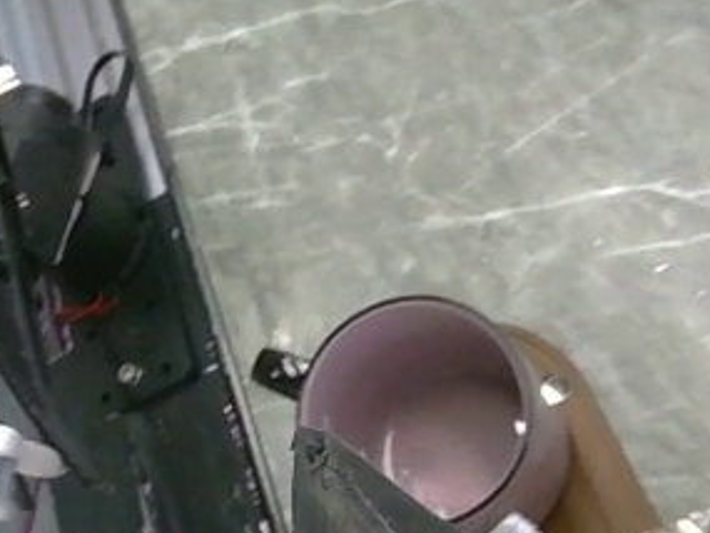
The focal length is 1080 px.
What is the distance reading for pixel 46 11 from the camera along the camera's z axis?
72.0 cm

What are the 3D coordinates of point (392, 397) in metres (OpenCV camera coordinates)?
(0.014, 0.056, 0.476)

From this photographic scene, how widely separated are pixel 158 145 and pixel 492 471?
291 millimetres

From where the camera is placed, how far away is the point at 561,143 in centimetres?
55.1

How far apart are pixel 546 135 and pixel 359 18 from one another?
0.133 m

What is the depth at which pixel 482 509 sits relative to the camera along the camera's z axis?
389 mm

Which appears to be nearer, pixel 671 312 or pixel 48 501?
pixel 671 312

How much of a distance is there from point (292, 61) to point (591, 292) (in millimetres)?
219

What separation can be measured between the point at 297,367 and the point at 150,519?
165 mm

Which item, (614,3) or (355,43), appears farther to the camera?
(355,43)

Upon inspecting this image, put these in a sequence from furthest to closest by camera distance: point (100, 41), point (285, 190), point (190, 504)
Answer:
point (100, 41), point (285, 190), point (190, 504)

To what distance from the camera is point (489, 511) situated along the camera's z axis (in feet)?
1.296

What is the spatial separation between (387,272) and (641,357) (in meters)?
0.127

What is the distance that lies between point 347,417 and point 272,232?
0.166 meters

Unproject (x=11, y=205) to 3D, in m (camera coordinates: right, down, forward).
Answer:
(-0.102, -0.019, 0.311)

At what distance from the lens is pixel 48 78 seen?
69.6cm

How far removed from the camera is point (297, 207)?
593mm

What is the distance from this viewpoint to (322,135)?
60.3cm

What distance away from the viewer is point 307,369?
0.445 metres

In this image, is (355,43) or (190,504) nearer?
(190,504)

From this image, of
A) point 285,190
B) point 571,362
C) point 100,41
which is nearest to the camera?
point 571,362

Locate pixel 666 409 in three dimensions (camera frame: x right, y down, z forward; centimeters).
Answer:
(12.7, 6.1, 49.2)

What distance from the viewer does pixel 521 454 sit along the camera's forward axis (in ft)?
1.276
